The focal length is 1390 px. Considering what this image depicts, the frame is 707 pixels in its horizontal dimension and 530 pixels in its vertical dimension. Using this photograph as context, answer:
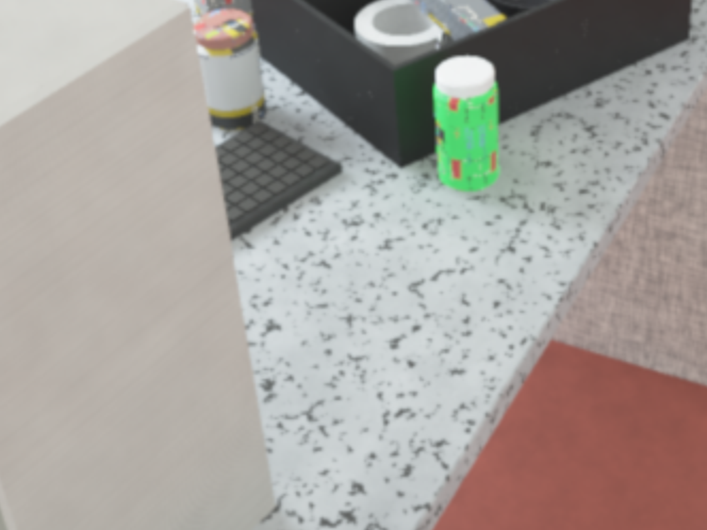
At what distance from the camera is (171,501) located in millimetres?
990

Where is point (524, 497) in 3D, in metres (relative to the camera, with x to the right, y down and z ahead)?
(0.258, 0.348, 2.139)

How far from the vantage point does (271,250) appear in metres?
1.356

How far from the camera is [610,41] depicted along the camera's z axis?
1519mm

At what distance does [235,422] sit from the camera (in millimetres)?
1020

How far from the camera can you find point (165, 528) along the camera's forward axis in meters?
0.995

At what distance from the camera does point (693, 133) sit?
2.006m

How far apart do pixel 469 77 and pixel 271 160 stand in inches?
9.48

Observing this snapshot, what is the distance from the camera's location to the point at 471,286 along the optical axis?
1.290 meters

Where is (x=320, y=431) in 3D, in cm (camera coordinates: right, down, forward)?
(-2.7, 13.7, 116.5)

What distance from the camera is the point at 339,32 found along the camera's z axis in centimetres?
143.4

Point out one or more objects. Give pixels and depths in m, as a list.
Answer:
- jar (467, 124): 1.343 m
